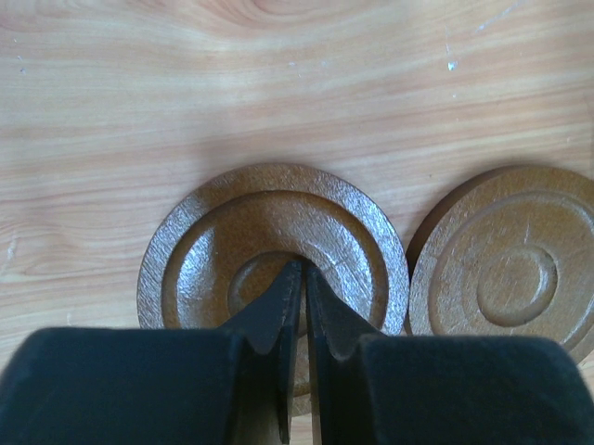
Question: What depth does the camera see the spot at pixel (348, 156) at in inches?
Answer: 5.8 in

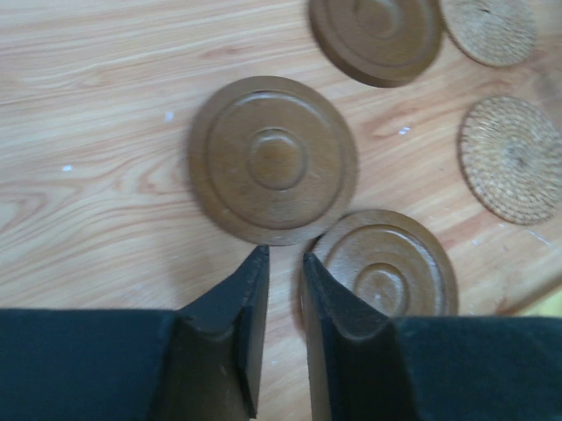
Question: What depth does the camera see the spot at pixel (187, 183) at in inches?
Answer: 8.1 in

